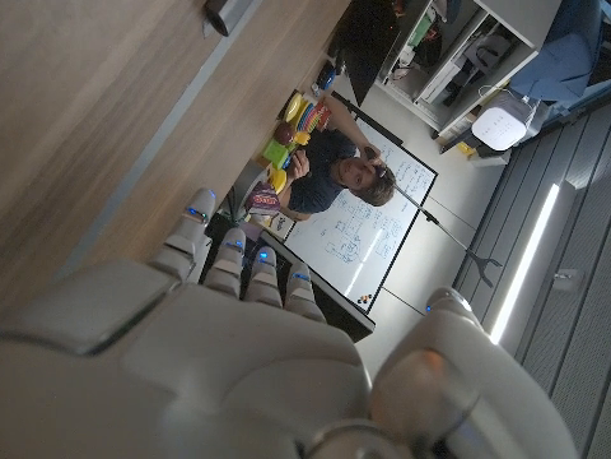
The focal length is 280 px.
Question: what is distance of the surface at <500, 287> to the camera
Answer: 1.8 meters

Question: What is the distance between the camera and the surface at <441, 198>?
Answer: 2.6 meters

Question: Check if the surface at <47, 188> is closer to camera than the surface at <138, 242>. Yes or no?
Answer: Yes

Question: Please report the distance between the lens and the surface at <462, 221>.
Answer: 2.5 meters

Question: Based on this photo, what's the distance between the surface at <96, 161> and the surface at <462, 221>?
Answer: 2.8 meters

